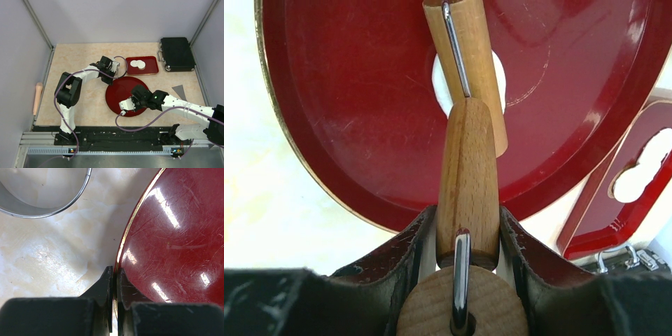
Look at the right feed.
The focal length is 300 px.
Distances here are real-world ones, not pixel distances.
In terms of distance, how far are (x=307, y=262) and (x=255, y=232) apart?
4.9 cm

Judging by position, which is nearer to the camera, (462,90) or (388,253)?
(388,253)

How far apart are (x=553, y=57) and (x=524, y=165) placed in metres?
0.101

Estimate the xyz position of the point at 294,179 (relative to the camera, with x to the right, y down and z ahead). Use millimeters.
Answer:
(-100, 8, 206)

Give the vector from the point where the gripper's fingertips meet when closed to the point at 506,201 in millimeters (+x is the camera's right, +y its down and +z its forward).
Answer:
(49, 12, 148)

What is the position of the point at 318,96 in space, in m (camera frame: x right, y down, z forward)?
(-0.073, -0.041, 0.179)

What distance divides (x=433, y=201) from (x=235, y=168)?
0.456ft

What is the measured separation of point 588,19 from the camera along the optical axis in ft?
0.736

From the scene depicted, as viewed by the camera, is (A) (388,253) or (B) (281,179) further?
(B) (281,179)

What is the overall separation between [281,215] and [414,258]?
0.556 ft

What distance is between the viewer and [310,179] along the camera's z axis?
21.1 centimetres

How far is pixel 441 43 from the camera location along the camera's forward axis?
0.159 m

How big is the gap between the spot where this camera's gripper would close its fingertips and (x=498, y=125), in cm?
6.1

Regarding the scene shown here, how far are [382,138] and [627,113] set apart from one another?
0.231 meters

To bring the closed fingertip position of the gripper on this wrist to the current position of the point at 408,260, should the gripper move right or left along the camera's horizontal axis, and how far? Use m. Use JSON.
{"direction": "left", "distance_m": 0.020}

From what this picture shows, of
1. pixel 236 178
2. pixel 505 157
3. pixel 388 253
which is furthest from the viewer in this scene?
pixel 505 157

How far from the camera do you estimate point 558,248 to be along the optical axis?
1.341 feet

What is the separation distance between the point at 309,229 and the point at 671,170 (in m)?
0.457

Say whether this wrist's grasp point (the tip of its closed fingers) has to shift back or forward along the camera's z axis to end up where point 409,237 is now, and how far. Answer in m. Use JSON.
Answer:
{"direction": "back", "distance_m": 0.048}

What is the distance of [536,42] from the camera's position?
0.714ft

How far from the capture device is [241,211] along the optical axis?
204 mm

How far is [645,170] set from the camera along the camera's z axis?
38.4 cm

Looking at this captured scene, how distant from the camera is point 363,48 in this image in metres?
0.176

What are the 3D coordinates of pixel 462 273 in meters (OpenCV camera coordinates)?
(0.004, 0.027, 0.077)

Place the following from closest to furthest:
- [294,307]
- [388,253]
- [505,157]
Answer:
[294,307]
[388,253]
[505,157]

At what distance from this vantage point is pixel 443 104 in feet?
0.679

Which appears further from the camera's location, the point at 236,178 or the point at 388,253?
the point at 236,178
